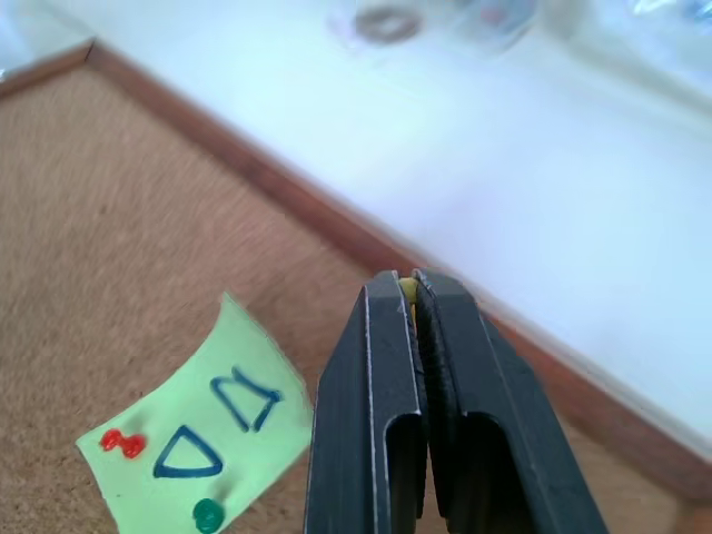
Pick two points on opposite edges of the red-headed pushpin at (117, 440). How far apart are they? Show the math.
Actual size ≈ 1.5 cm
Edges: (102, 436), (143, 449)
Size in the image = √((143 - 102)² + (449 - 436)²) = 43 px
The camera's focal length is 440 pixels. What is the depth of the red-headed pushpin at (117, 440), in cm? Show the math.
Distance from the camera = focal length · actual size / size in the image = 440 · 1.5 / 43 = 15.3 cm
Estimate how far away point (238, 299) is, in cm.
18.1
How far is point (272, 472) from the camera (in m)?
0.143
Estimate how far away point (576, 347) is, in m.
0.188
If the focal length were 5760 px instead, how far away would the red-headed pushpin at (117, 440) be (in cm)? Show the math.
Distance from the camera = focal length · actual size / size in the image = 5760 · 1.5 / 43 = 200.9 cm
